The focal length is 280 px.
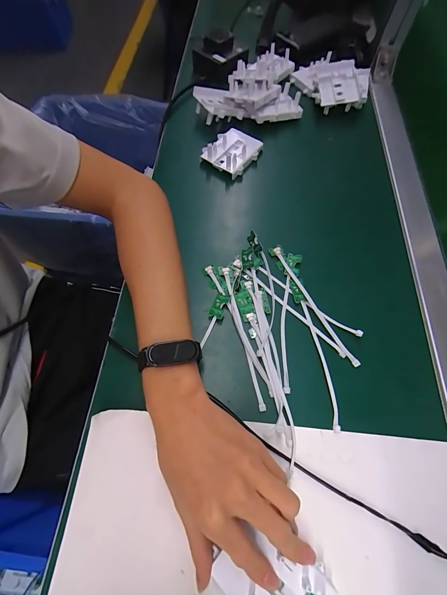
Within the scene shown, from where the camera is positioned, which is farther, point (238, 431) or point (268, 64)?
point (268, 64)

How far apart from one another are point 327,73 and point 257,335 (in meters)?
0.425

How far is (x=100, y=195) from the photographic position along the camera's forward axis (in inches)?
11.07

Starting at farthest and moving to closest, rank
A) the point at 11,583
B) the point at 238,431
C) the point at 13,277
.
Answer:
the point at 11,583 → the point at 13,277 → the point at 238,431

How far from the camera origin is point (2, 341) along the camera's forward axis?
1.168ft

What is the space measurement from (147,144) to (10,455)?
2.404ft

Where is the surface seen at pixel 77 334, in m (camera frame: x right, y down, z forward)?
(-0.233, 0.059, 0.444)

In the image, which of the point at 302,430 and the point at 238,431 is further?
the point at 302,430

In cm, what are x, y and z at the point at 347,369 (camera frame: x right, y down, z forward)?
(13.0, 7.6, 29.1)

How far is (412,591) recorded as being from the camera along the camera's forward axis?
219mm

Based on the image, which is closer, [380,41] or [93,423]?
[93,423]

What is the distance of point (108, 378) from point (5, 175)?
0.688 ft

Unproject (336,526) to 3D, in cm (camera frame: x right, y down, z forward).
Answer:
(9.5, 19.2, 23.3)

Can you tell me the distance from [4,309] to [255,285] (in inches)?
12.34

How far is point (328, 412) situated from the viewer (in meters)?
0.273

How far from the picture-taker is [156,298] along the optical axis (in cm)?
27.6

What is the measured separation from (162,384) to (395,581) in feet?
0.803

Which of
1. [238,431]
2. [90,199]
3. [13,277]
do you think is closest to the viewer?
[238,431]

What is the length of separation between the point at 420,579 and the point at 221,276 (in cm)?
31.6

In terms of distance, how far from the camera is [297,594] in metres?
0.211

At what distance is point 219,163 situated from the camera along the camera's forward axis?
398mm

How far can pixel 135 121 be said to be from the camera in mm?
723

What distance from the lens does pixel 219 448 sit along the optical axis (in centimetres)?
21.1
